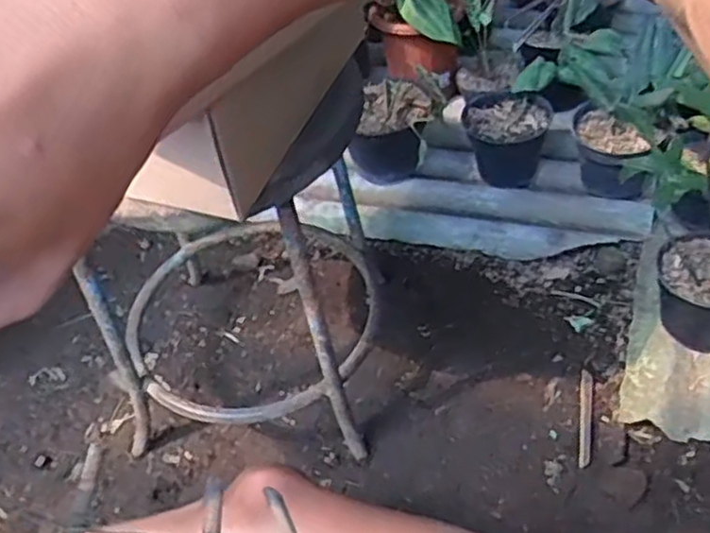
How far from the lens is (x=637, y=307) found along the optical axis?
36.69 inches

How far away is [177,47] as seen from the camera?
180 millimetres

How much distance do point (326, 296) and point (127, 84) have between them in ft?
2.696

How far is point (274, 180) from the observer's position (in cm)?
58.8

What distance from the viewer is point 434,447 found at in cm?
85.5

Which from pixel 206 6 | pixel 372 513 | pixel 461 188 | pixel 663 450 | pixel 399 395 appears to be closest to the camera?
pixel 206 6

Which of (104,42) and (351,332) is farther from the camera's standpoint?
(351,332)

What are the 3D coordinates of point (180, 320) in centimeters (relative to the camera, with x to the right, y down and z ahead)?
(-23.5, 7.3, 102.1)

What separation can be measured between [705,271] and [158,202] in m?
0.607

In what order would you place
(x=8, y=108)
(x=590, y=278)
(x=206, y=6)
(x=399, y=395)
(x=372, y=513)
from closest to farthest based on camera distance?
(x=8, y=108)
(x=206, y=6)
(x=372, y=513)
(x=399, y=395)
(x=590, y=278)

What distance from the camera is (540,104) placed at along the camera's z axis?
41.63 inches

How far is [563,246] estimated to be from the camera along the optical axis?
3.309 feet

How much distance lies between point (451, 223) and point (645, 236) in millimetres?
264

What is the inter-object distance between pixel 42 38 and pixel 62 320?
3.138 feet

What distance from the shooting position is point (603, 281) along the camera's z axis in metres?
0.988

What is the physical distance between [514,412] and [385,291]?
234 mm

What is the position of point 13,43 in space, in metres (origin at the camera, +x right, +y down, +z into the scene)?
(-0.074, -0.048, 0.165)

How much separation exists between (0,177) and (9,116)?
1.3 cm

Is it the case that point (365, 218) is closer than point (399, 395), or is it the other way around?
point (399, 395)

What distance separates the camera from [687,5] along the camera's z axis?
0.272 m

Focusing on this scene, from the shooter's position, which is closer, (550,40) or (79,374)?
(79,374)

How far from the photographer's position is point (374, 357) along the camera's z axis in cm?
93.1

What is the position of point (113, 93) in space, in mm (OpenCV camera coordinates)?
(-56, -40, 176)
